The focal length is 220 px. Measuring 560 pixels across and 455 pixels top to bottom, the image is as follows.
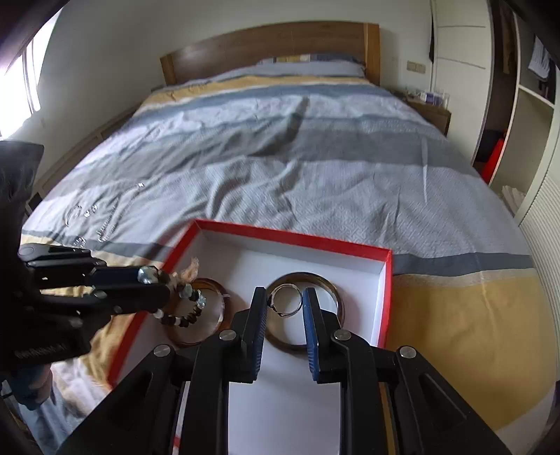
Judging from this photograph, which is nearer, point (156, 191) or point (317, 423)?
point (317, 423)

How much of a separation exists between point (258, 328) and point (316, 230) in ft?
0.52

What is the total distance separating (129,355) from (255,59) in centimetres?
186.2

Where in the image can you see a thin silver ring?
[285,300]

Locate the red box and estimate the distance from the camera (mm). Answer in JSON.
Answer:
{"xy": [386, 298], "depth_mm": 144}

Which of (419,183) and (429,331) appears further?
(419,183)

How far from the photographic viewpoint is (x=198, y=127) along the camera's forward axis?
567mm

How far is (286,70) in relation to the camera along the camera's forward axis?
3.611 feet

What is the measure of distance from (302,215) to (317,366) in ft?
0.64

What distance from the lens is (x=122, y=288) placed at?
9.7 cm

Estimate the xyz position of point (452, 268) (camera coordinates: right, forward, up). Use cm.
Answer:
(17.5, 17.3, -3.1)

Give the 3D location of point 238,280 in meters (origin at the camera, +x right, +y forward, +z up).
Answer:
(-0.046, 0.210, -0.042)

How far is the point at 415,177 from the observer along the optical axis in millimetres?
273

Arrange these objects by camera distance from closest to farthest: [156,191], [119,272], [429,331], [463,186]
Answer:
1. [119,272]
2. [429,331]
3. [463,186]
4. [156,191]

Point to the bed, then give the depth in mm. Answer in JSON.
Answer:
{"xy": [315, 168], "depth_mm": 312}

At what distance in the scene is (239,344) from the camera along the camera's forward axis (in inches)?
3.00

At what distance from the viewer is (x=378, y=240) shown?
0.21m

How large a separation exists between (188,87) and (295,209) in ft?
5.15

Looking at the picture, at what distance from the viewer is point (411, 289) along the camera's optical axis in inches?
6.70

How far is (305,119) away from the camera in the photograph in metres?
0.48
